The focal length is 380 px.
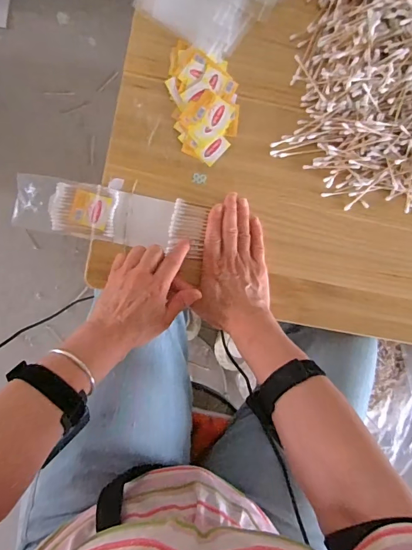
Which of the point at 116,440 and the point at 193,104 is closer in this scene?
the point at 116,440

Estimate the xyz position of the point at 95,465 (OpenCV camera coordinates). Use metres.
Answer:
(-0.128, 0.220, 0.442)

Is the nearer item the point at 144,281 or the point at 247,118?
the point at 144,281

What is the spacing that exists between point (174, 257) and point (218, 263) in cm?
5.9

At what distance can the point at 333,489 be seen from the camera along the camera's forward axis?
1.048 ft

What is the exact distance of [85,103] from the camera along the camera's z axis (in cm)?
110.7

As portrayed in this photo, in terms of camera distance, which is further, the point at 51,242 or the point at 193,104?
the point at 51,242

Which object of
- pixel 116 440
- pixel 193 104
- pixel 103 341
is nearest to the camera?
pixel 103 341

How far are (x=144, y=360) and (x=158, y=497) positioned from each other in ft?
0.518

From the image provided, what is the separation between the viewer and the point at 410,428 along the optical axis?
96.0 centimetres

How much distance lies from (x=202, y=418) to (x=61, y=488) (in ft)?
0.687

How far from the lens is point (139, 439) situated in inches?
18.24

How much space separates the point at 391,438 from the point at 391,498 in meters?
0.827

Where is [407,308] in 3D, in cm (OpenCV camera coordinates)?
(29.9, 4.9, 56.5)

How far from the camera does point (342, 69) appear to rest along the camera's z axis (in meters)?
0.486

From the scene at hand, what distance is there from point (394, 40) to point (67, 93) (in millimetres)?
907

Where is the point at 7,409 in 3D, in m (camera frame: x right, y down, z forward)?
(-0.168, 0.113, 0.321)

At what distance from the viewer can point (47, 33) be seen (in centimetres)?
111.6

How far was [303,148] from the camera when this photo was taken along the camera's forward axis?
51.9 cm

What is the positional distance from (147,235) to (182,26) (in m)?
0.274

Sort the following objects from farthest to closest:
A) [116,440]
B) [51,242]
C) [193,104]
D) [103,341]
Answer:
[51,242] → [193,104] → [116,440] → [103,341]

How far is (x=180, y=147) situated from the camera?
503 mm

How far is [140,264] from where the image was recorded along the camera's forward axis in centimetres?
45.4
